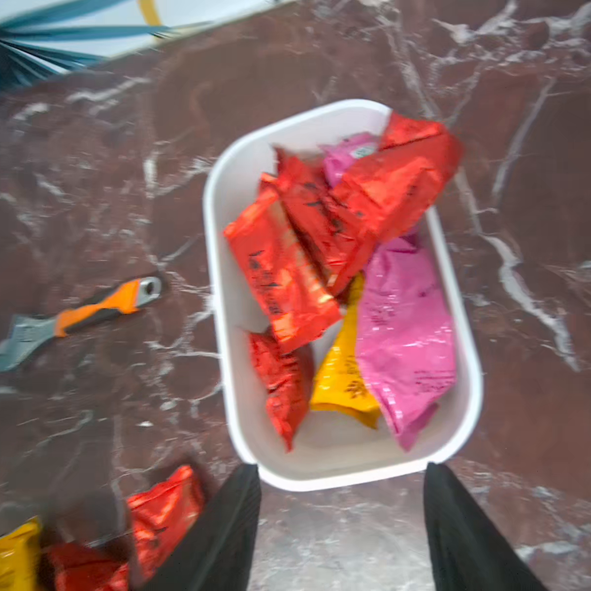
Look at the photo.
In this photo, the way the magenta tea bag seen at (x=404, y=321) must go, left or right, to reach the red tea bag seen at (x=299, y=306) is left.
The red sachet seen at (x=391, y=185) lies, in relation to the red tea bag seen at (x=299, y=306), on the right side of it in the image.
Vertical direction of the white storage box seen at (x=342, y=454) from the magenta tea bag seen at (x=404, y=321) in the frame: down
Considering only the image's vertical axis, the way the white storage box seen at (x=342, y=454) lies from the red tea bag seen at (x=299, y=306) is down.
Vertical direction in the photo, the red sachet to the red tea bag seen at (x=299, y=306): down.
